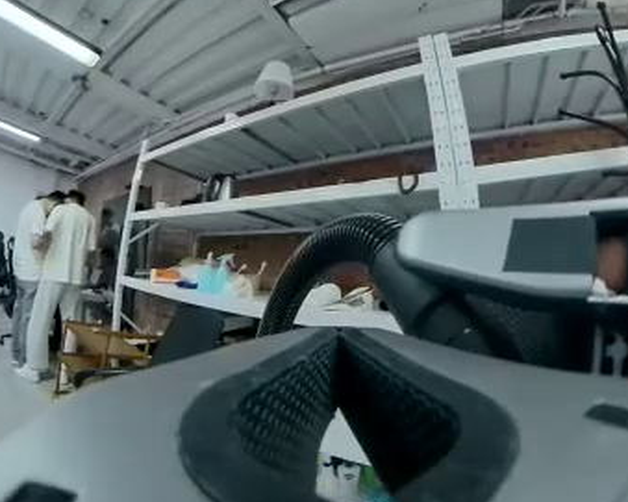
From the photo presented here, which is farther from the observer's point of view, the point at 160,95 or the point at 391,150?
the point at 160,95

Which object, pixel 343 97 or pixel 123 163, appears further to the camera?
pixel 123 163

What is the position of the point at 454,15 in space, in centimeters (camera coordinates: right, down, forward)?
(83.4, -136.1, 115.1)

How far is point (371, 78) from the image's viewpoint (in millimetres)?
930

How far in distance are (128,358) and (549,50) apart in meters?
2.36

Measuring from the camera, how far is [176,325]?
131.6cm

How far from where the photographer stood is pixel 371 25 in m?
1.33

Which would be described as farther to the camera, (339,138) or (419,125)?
(339,138)

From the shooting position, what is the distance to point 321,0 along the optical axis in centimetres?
123.4

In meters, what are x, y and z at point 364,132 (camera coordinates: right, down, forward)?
(0.265, -0.625, 1.374)

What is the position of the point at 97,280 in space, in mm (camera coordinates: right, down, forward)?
(-2620, 471, 3051)

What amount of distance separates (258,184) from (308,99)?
1.07 metres

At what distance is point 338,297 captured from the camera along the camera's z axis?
3.512 ft

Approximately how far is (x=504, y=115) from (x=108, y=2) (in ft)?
9.45

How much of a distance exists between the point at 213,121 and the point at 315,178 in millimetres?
1602

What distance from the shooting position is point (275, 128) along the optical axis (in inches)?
54.15

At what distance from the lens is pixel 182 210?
147.5cm

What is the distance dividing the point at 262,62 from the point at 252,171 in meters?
1.10

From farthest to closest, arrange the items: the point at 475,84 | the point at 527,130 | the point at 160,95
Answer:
the point at 160,95 > the point at 527,130 > the point at 475,84

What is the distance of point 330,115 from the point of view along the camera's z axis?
121.2 cm

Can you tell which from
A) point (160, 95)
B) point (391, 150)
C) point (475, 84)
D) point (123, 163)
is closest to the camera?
point (475, 84)

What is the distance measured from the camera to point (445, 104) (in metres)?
0.78

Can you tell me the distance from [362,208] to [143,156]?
1.70 m
